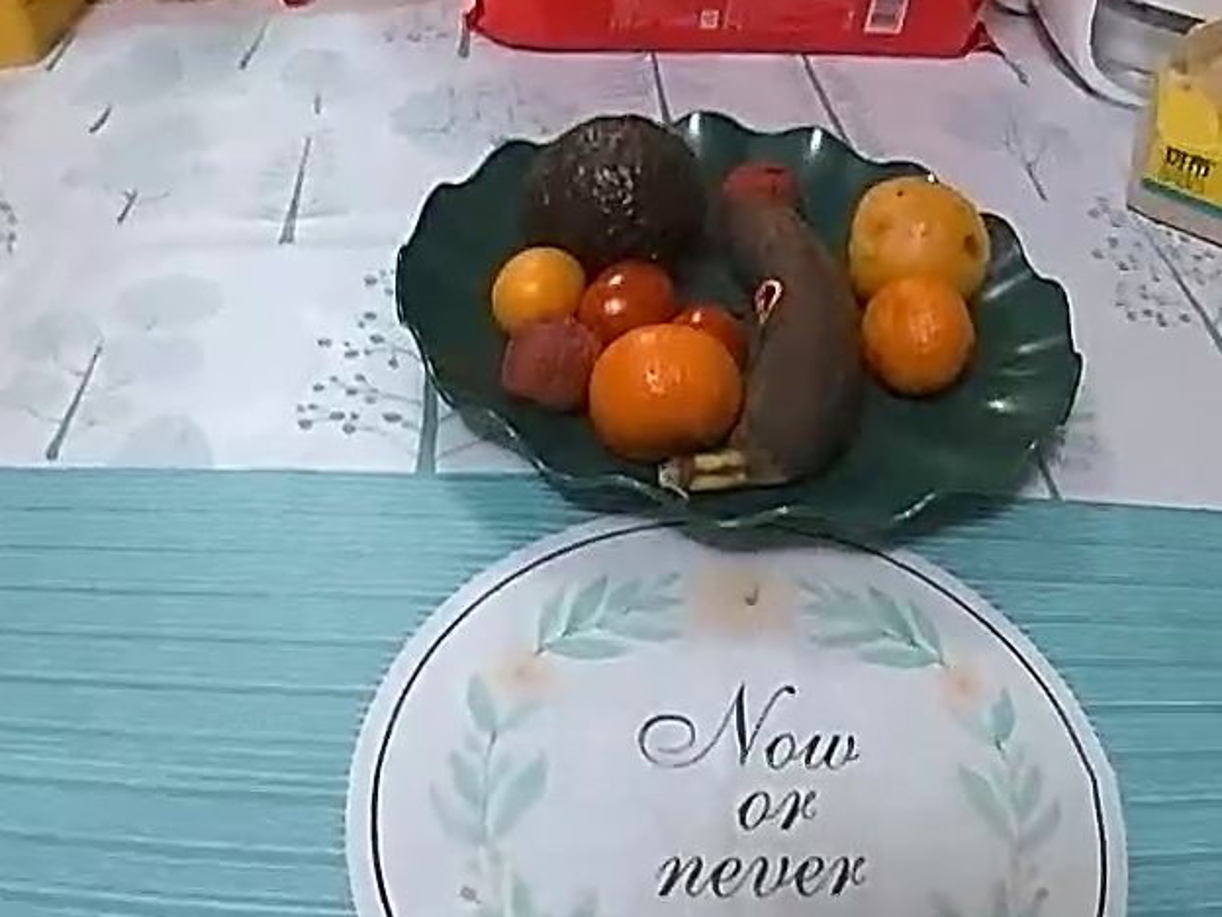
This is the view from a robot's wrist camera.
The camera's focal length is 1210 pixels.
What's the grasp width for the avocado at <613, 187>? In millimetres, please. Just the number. 63
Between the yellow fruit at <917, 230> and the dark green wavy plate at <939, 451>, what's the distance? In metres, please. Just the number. 0.08
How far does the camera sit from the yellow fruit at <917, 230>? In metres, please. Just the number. 0.39
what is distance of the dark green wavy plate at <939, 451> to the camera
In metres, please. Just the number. 0.37
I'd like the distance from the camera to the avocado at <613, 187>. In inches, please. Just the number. 15
